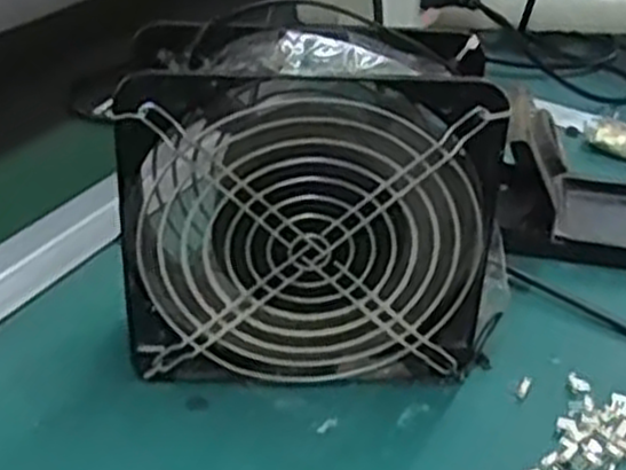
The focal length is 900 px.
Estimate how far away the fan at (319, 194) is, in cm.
38.6
